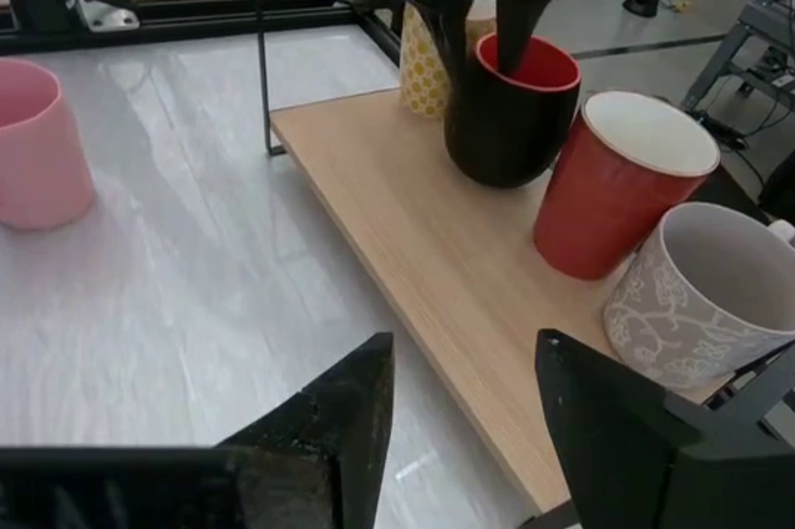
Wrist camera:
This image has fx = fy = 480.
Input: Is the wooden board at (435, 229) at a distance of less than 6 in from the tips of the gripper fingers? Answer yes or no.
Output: No.
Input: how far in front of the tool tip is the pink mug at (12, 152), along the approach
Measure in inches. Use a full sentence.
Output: Projected onto the approach axis, the distance from the fingertips to the pink mug at (12, 152) comes to 8.5 in.
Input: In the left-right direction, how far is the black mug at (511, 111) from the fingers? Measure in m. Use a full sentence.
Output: Laterally, the black mug at (511, 111) lies away from the gripper tips by 0.058 m to the right.
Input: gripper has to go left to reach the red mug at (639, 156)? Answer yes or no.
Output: No.
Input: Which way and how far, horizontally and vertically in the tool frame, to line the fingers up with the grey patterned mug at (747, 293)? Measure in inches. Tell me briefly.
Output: Shift 8.0 in to the right and 2.7 in down.
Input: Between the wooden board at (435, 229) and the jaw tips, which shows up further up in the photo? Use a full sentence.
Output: The wooden board at (435, 229) is further up in the photo.
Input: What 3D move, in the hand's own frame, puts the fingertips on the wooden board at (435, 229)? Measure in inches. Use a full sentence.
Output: Move the gripper 0.1 in to the right, 2.0 in down and 10.9 in forward.
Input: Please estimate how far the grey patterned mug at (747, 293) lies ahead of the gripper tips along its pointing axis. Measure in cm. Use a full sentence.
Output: The remaining forward travel before the fingers are even with the grey patterned mug at (747, 293) is 18.6 cm.
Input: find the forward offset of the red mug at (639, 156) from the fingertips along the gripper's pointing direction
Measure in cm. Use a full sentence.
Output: For the fingertips to be even with the red mug at (639, 156), the arm must advance 19.6 cm.
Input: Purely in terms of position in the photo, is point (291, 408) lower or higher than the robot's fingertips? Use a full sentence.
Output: Point (291, 408) is lower in the photo.
